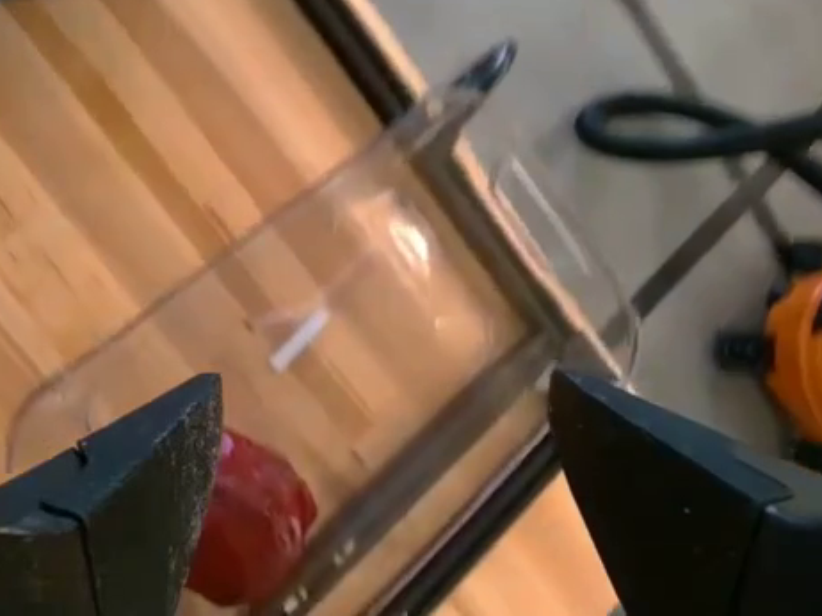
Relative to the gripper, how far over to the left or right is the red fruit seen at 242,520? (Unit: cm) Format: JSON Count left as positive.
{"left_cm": 5.1}

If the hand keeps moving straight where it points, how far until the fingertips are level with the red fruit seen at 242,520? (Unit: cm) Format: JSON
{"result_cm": 10.9}

